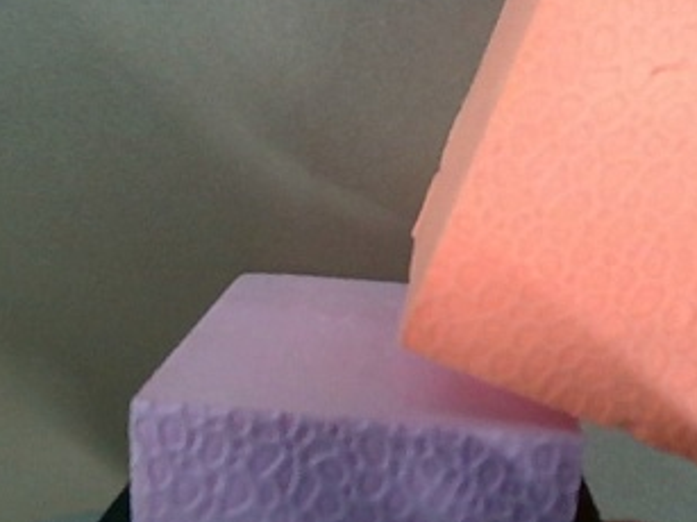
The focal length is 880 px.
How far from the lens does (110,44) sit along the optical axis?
170mm

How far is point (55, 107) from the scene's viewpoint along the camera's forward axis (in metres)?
0.175

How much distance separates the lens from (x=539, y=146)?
103 millimetres

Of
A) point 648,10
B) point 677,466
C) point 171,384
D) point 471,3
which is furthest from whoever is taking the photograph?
point 677,466

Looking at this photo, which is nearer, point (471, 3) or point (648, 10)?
point (648, 10)

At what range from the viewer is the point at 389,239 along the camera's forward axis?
0.174 metres

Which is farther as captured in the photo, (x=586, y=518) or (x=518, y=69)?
(x=586, y=518)

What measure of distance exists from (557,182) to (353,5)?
0.244 ft

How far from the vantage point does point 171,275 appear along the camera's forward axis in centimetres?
18.2

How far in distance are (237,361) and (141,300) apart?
60 mm

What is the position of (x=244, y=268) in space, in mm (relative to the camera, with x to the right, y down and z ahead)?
(-21, 1, 180)

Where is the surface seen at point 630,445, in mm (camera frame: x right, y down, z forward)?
(58, 38, 181)

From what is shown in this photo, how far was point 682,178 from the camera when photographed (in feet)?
0.333

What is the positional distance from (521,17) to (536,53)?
0.043 ft

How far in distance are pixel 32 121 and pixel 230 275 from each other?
1.94 inches

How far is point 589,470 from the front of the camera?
0.183 m

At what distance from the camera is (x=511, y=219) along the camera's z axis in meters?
0.105
